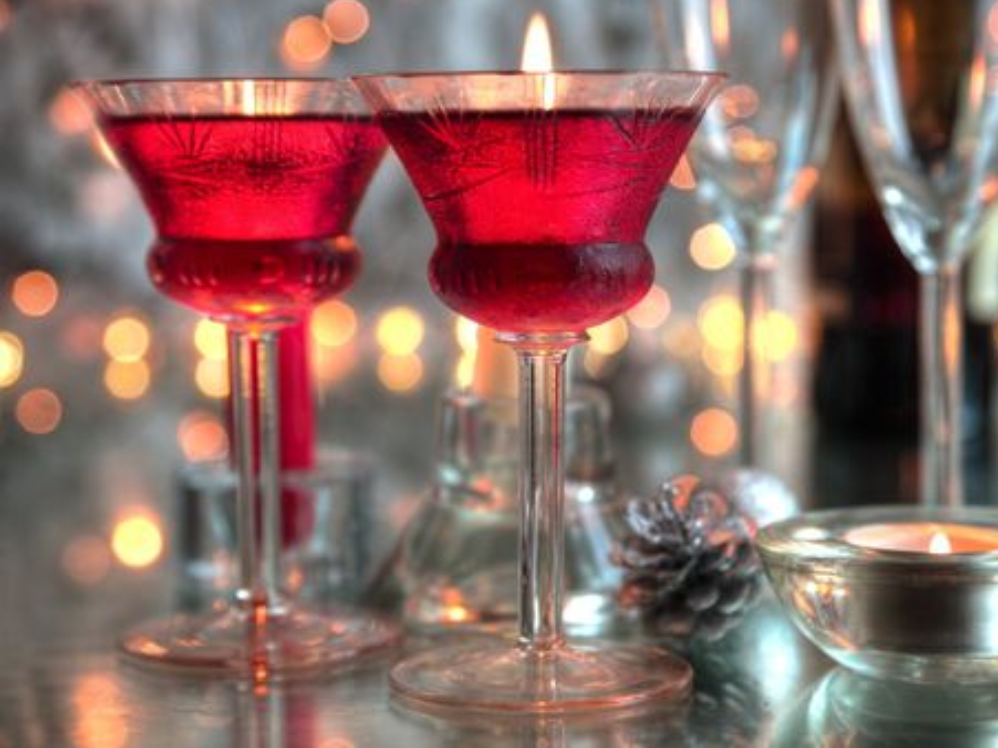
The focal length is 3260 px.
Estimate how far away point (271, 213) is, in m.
0.706
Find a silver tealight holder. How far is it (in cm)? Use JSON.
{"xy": [939, 587], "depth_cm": 65.9}
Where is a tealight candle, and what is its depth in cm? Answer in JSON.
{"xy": [934, 538], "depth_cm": 68.8}
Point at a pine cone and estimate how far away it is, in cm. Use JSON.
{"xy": [689, 561], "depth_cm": 72.8}
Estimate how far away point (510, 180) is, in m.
0.653
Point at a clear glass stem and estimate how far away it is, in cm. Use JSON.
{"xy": [541, 485], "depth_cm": 68.0}
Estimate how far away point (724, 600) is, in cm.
73.0
